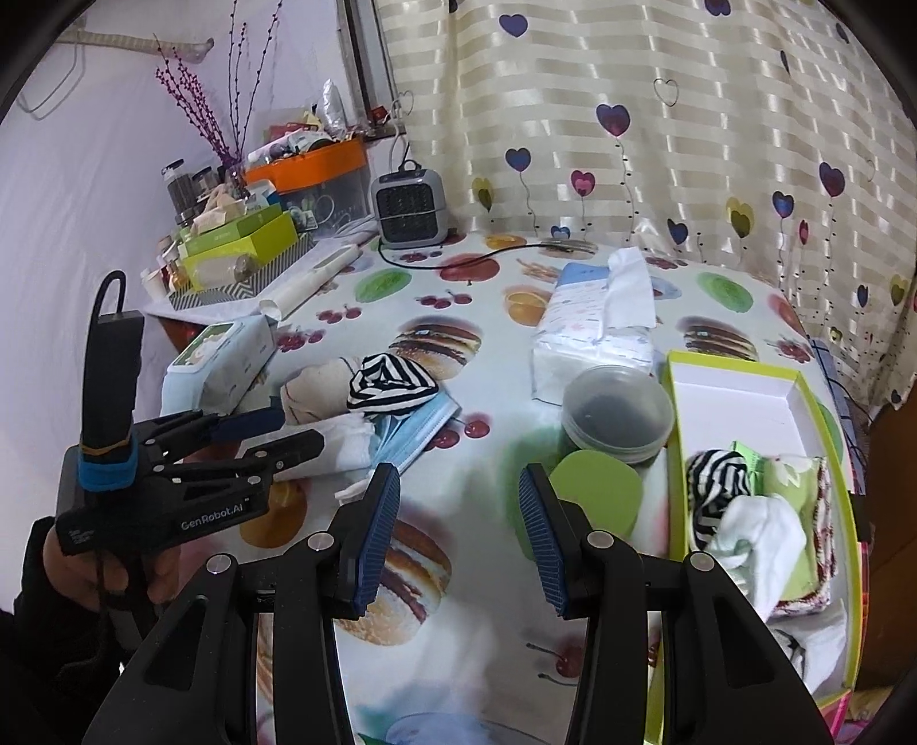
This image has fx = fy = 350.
Input: The small heater or the black-and-white striped cloth at (390,384), which one is longer in real life?
Output: the small heater
Input: Would getting the tissue pack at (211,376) to the small heater involve moving it closer to the camera or farther from the camera?
Output: farther
Input: which way does the tissue pack need to move to get to the small heater? left or right?
Output: right
Input: The black-and-white striped cloth at (390,384) is the target. Which way does the tissue pack have to move in the image to reach it, right or left?
Output: right
Input: would the black-and-white striped cloth at (390,384) travel farther from the camera or closer to it on its way to the small heater?
Output: farther
Input: Which direction on screen, down or up, brings the small heater to the black-and-white striped cloth at (390,384)?
Output: down
Input: In this photo, would you say the small heater is down or up from the tissue pack?
Output: up
